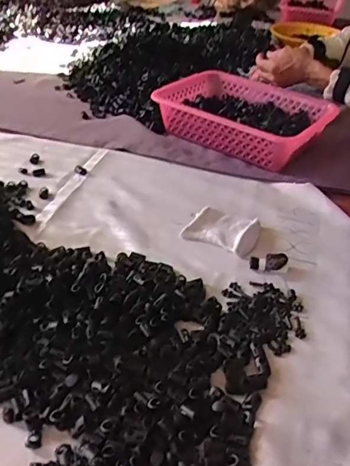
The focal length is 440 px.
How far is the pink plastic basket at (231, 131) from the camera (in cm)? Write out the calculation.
Edge pixels: (151, 93), (313, 139)
True size: about 28.4 cm
Apparent size = sqrt((313 - 151)^2 + (139 - 93)^2) = 168 px
Distance from the camera = focal length * true size / apparent size = 440 * 28.4 / 168 = 74.4 cm
